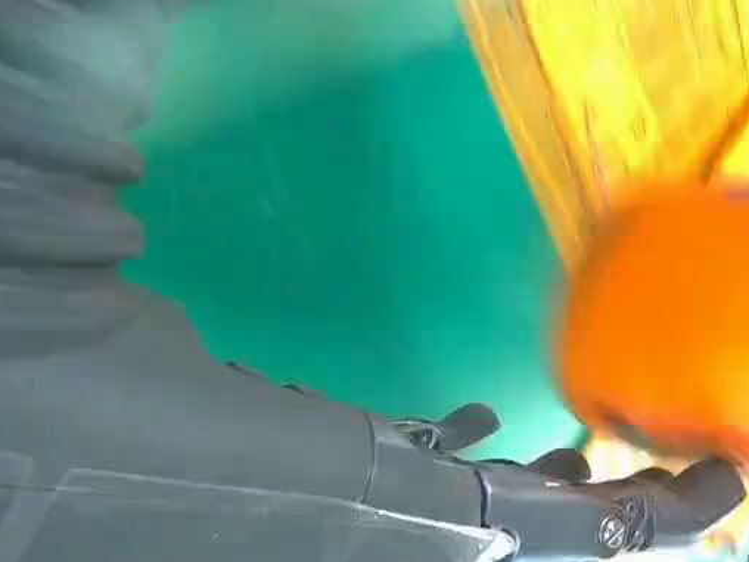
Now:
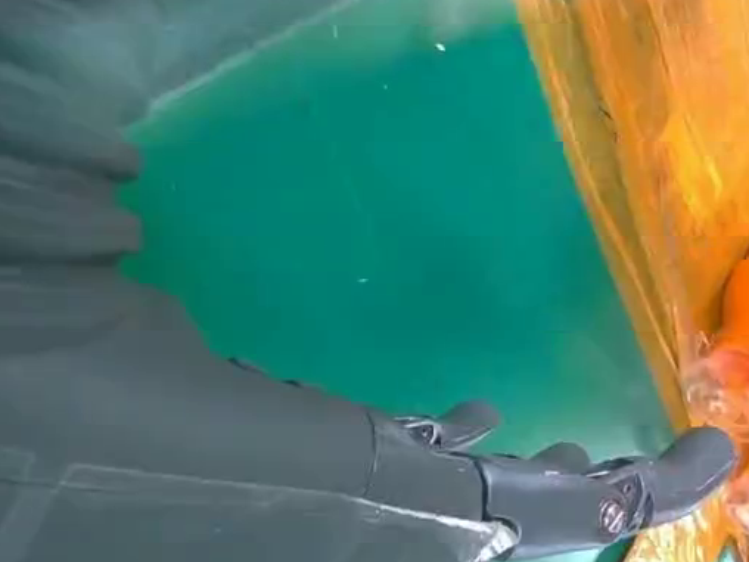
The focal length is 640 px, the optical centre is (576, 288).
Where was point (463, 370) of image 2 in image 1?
[382, 300]
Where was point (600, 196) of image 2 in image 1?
[526, 130]
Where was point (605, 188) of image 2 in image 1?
[530, 121]
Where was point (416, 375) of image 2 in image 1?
[331, 302]
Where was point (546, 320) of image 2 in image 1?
[470, 253]
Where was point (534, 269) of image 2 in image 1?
[455, 200]
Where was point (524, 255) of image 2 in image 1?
[444, 186]
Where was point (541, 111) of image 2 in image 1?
[458, 37]
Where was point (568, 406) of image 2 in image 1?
[497, 340]
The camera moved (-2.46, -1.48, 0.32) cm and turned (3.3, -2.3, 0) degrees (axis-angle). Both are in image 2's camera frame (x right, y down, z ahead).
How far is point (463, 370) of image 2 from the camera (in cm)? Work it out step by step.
Match in image 1: (382, 300)
Lens distortion: small
Without the rotation = (382, 300) rotated by (-3.3, 2.3, 0) degrees = (409, 337)
Parallax in x = 409 - 463 = -54 px
Pixels from centre = 409 - 576 = -167 px
Depth = (focal length × move right - pixels from centre × move ahead) / parallax = (640 × (-2.46) - (-167) × 0.32) / (-54) = (-1574.4 - (-53.44)) / (-54) = -1520.96 / (-54) = 28.2 cm
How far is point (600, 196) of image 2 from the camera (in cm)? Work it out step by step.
Match in image 1: (526, 130)
Lens distortion: small
Without the rotation = (526, 130) rotated by (-3.3, 2.3, 0) degrees = (552, 169)
Parallax in x = 552 - 600 = -48 px
Pixels from centre = 552 - 576 = -24 px
Depth = (focal length × move right - pixels from centre × move ahead) / parallax = (640 × (-2.46) - (-24) × 0.32) / (-48) = (-1574.4 - (-7.68)) / (-48) = -1566.72 / (-48) = 32.6 cm
